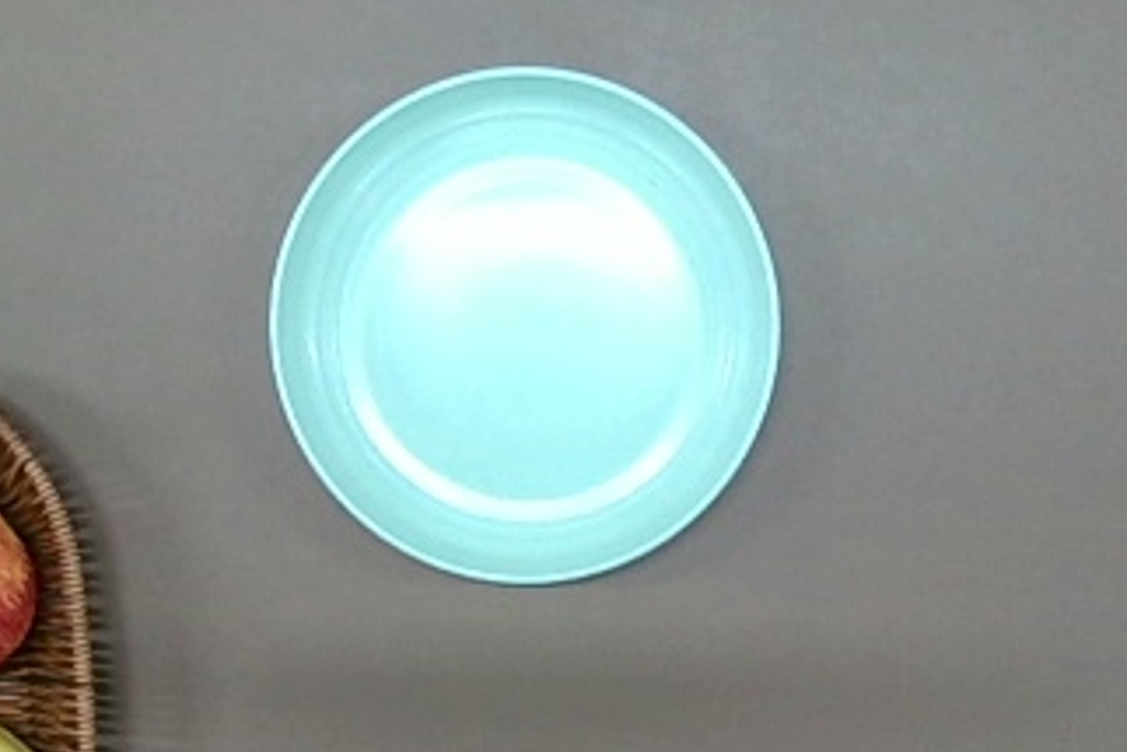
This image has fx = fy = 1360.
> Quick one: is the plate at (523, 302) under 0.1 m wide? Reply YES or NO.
NO
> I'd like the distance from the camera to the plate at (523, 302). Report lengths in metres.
0.540 m
